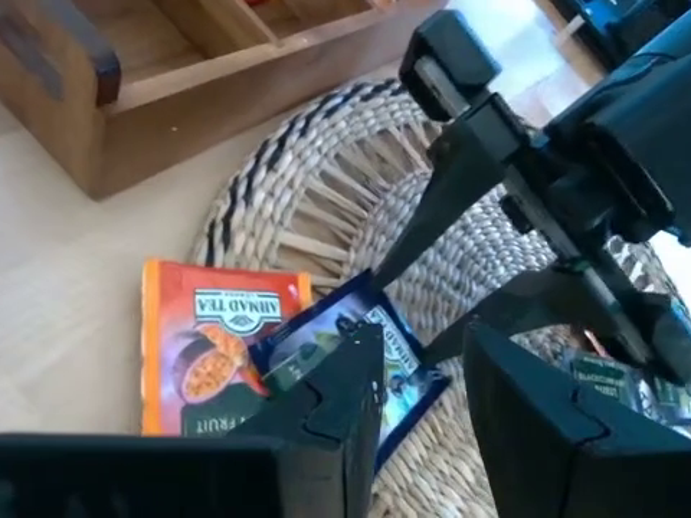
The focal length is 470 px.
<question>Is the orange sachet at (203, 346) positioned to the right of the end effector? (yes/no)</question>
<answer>no</answer>
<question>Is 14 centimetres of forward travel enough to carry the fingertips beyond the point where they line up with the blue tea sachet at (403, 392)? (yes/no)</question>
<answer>yes</answer>
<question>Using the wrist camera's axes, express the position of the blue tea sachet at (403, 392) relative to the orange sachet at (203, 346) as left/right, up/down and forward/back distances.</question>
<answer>7.3 centimetres right / 2.6 centimetres down / 3.8 centimetres forward</answer>
